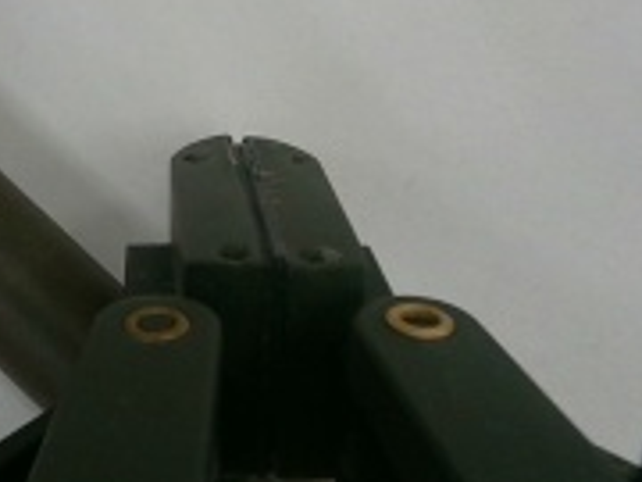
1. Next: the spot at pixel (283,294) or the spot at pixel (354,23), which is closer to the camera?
The spot at pixel (283,294)
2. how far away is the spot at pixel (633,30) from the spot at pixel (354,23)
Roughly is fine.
4cm
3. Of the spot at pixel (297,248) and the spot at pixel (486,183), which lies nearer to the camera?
The spot at pixel (297,248)
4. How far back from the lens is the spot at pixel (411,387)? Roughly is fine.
7cm
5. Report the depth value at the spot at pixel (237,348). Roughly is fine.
8cm
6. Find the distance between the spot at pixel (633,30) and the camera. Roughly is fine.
13cm
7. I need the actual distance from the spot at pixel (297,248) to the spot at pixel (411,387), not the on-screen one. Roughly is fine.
2cm
